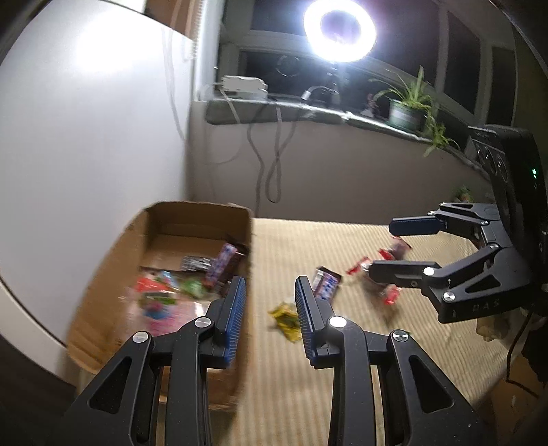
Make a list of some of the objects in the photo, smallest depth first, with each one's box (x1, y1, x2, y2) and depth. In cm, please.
1. pink plastic package: [141, 301, 205, 336]; 16.0 cm
2. yellow candy wrapper: [268, 302, 301, 342]; 23.2 cm
3. green wrapped candy: [181, 279, 208, 300]; 24.8 cm
4. cardboard box: [67, 202, 251, 410]; 32.5 cm
5. potted plant: [423, 113, 460, 157]; 49.3 cm
6. white power strip: [221, 75, 267, 100]; 57.2 cm
7. potted plant: [370, 66, 432, 131]; 58.0 cm

